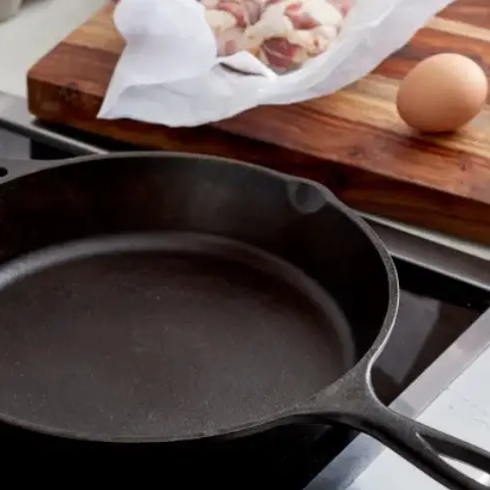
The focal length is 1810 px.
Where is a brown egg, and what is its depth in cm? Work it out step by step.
Position in the image: (442, 93)
Endpoints: (398, 112), (485, 74)
Size in pixels = sqrt((485 - 398)^2 + (112 - 74)^2) = 95 px
Actual size ≈ 6.0 cm
Distance from the camera = focal length * actual size / size in pixels = 1810 * 6.0 / 95 = 114.3 cm
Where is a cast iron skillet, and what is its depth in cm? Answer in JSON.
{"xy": [160, 308], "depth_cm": 103.9}
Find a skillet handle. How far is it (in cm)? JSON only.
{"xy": [433, 453], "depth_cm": 82.1}
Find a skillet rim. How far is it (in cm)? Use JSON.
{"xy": [188, 437], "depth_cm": 84.3}
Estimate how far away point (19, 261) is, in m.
1.08
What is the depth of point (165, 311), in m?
1.04
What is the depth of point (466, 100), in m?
1.13
